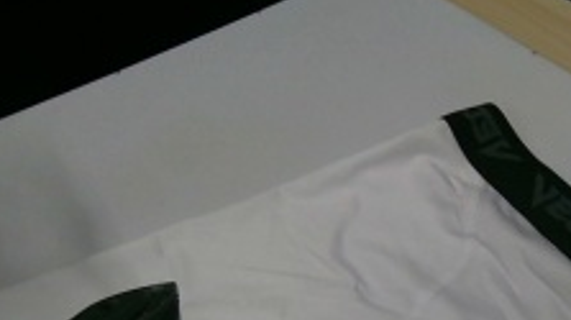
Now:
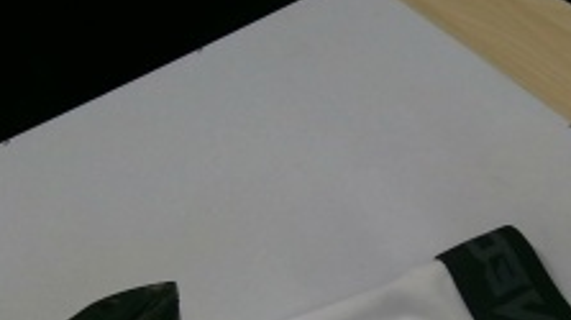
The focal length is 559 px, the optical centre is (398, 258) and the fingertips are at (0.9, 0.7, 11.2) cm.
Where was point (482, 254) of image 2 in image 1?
[471, 116]
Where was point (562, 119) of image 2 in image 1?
[525, 48]
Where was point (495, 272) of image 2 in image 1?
[479, 127]
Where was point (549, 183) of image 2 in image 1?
[516, 84]
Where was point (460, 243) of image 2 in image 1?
[456, 110]
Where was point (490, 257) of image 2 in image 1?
[475, 118]
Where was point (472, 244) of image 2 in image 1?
[464, 111]
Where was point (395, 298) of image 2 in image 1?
[414, 140]
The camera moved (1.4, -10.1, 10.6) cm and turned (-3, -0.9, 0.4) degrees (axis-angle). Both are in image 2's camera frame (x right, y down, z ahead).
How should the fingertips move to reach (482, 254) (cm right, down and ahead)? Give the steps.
Same point in image 1: (471, 116)
Lens distortion: small
With the camera's turn undone = (471, 116) rotated by (3, 0.9, -0.4) degrees = (480, 83)
Parallax in y = 83 - 254 = -171 px
Pixels from centre = 83 - 258 = -175 px
Depth = (focal length × move down - pixels from centre × move ahead) / parallax = (559 × (-10.1) - (-175) × 10.6) / (-171) = (-5645.9 - (-1855)) / (-171) = -3790.9 / (-171) = 22.2 cm
Right of the camera = (x - centre x) × depth / focal length = (482 - 398) × 22.2 / 559 = 3.3 cm
Down from the camera = (y - centre y) × depth / focal length = (254 - 258) × 22.2 / 559 = -0.2 cm
From the fingertips = (right, down, depth) - fingertips = (3.3, -0.2, 22.2) - (0.9, 0.7, 11.2) = (2.4, -0.9, 11.0) cm
Is that point where the fingertips would close? no
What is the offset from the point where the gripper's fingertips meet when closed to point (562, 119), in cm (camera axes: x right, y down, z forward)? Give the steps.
Same point in image 1: (525, 48)
Lens distortion: small
With the camera's turn undone = (525, 48) rotated by (3, 0.9, -0.4) degrees = (536, 12)
Parallax in y = 12 - 119 = -107 px
Pixels from centre = 12 - 258 = -246 px
Depth = (focal length × move down - pixels from centre × move ahead) / parallax = (559 × (-10.1) - (-246) × 10.6) / (-107) = (-5645.9 - (-2607.6)) / (-107) = -3038.3 / (-107) = 28.4 cm
Right of the camera = (x - centre x) × depth / focal length = (562 - 398) × 28.4 / 559 = 8.3 cm
Down from the camera = (y - centre y) × depth / focal length = (119 - 258) × 28.4 / 559 = -7.1 cm
From the fingertips = (right, down, depth) - fingertips = (8.3, -7.1, 28.4) - (0.9, 0.7, 11.2) = (7.4, -7.8, 17.2) cm
Is that point where the fingertips would close? no
